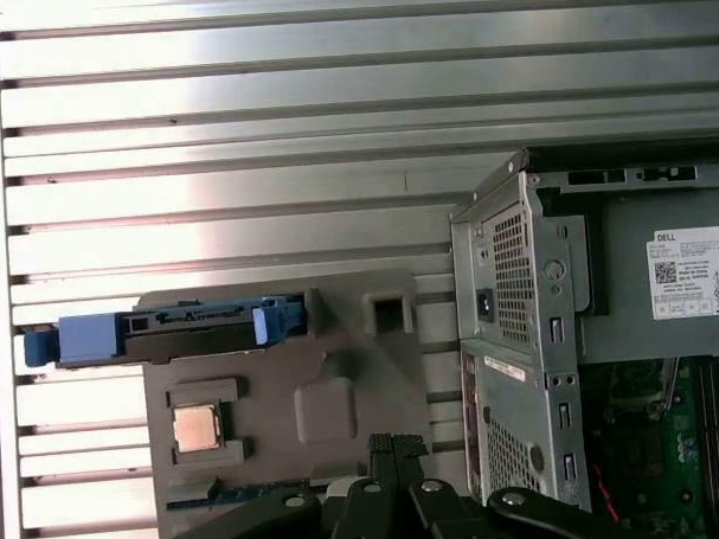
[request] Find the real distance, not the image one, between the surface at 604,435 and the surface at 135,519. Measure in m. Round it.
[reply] 0.37 m
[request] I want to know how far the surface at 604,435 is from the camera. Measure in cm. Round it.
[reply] 35 cm
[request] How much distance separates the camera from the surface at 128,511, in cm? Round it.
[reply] 37 cm
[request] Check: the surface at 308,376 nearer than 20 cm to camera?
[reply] no
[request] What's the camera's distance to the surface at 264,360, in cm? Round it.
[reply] 37 cm
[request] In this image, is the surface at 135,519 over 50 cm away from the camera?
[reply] no
